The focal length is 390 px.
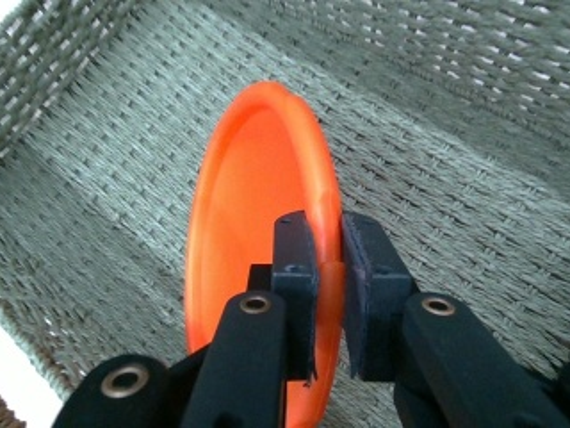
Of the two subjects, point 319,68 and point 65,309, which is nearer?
point 65,309

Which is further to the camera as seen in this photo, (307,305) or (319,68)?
(319,68)

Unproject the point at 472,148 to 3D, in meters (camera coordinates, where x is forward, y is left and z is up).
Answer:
(0.230, -0.112, 0.039)

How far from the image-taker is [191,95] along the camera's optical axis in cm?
28.1

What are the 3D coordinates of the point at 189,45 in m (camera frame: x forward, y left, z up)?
(0.294, 0.073, 0.129)

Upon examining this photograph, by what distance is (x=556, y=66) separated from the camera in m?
0.183

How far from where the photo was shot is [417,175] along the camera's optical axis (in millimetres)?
233

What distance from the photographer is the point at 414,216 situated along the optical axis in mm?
226

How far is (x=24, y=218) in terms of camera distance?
0.919 ft

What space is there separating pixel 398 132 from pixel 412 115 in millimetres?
15

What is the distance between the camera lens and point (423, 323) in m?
0.063

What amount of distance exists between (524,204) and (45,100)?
33.9 cm

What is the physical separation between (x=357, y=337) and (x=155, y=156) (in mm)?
232

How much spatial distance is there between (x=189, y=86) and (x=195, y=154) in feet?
0.183

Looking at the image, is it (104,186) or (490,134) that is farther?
(104,186)

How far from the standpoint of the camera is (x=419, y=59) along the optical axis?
238 millimetres

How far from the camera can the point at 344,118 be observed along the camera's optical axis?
0.828ft

